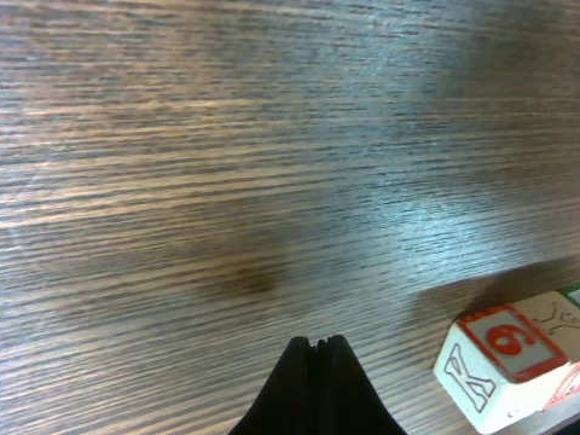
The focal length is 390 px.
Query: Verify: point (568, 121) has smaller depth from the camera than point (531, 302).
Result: Yes
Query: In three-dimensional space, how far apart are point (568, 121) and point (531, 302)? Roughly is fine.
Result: Roughly 8 centimetres
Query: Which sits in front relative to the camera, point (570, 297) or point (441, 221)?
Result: Point (441, 221)
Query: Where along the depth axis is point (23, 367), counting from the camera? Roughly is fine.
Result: Roughly 8 centimetres
